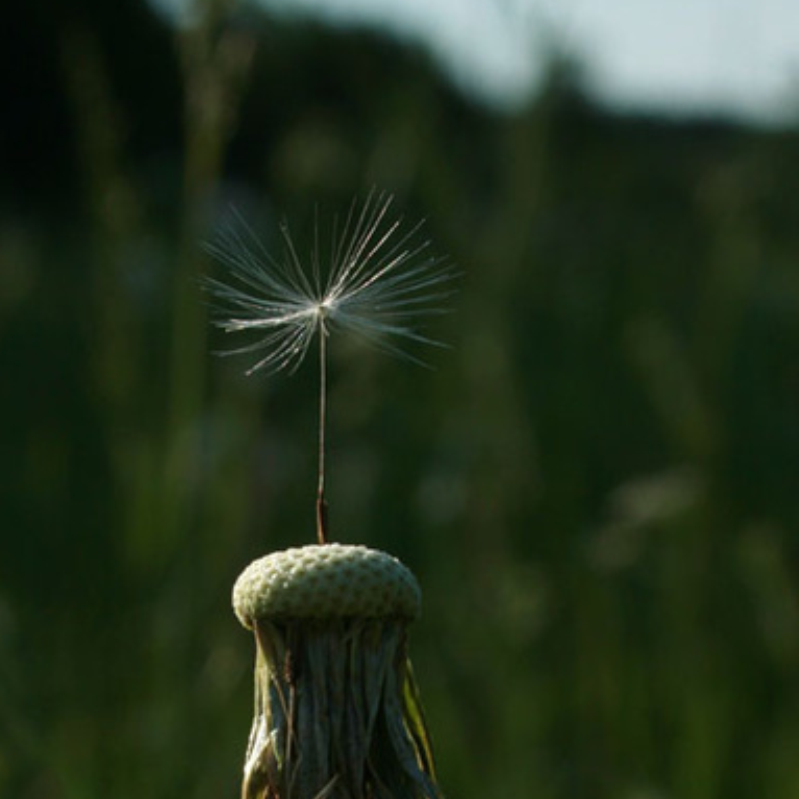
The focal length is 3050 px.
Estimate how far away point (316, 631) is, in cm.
13.7
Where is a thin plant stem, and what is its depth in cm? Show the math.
Position in the image: (322, 434)
Opposite edges: (322, 320), (322, 545)
Apparent size = 545 - 320 = 225 px
Physical size ≈ 1.1 cm
Depth = focal length · physical size / apparent size = 3050 · 1.1 / 225 = 14.9 cm
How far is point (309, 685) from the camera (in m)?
0.138
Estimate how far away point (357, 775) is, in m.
0.138
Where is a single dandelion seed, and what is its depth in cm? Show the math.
Position in the image: (328, 297)
Opposite edges: (224, 330), (441, 259)
Apparent size = √((441 - 224)² + (330 - 259)²) = 228 px
Physical size ≈ 1.3 cm
Depth = focal length · physical size / apparent size = 3050 · 1.3 / 228 = 17.4 cm
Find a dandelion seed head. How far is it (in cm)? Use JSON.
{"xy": [339, 754], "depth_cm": 13.8}
